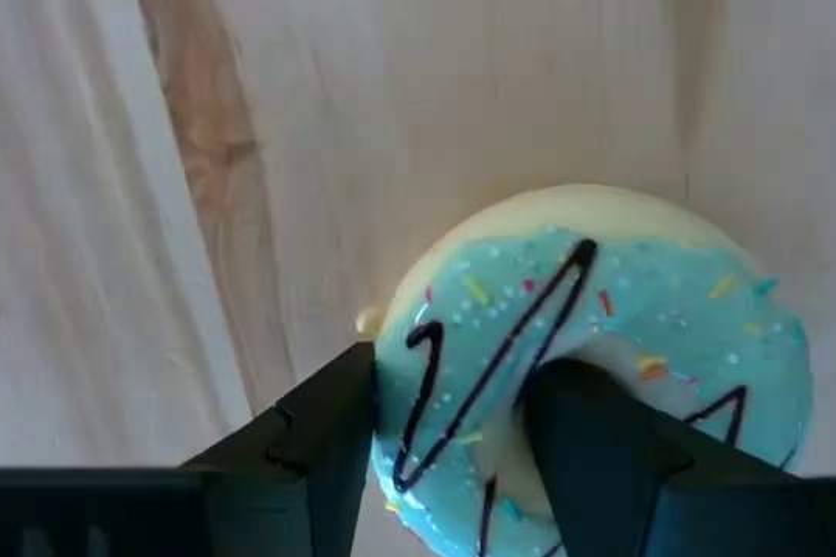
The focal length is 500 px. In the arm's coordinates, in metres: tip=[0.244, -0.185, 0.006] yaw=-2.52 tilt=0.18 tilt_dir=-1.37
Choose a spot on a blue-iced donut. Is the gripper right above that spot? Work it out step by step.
Blue-iced donut: at (611, 349)
Spot straight below the gripper: (458, 371)
Offset right in the image ~ 0.025 m
Offset up in the image ~ 0.011 m
Image right, in the arm's axes = (cos(yaw), sin(yaw)) = (cos(-2.52), sin(-2.52)) = (-0.813, -0.582)
Image up, in the arm's axes = (-sin(yaw), cos(yaw)) = (0.582, -0.813)
Move = offset right * image right + offset up * image up = 0.025 * (-0.813, -0.582) + 0.011 * (0.582, -0.813) = (-0.014, -0.023) m
New position = tip + move = (0.244, -0.185) + (-0.014, -0.023) = (0.230, -0.208) m
Distance to move = sqrt((-0.014)**2 + (-0.023)**2) = 0.027 m
Lined up (within 0.02 m)? 0.027 >= 0.02, so no
